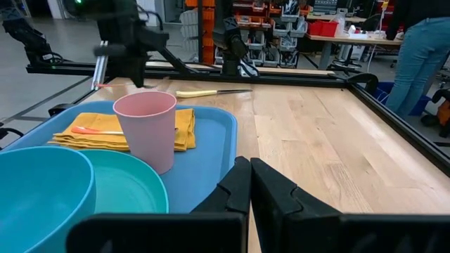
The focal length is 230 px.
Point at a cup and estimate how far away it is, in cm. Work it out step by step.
Pixel: (144, 109)
Endpoints: (142, 159), (145, 92)
Size in the image = sqrt((145 - 142)^2 + (159 - 92)^2) = 67 px
Actual size: about 10.3 cm
Depth = focal length * actual size / size in the image = 230 * 10.3 / 67 = 35.4 cm
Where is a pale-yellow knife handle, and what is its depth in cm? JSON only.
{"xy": [181, 94], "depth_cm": 60.9}
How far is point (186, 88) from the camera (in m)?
0.662
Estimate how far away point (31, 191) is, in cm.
26.1
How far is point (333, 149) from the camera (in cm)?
42.8
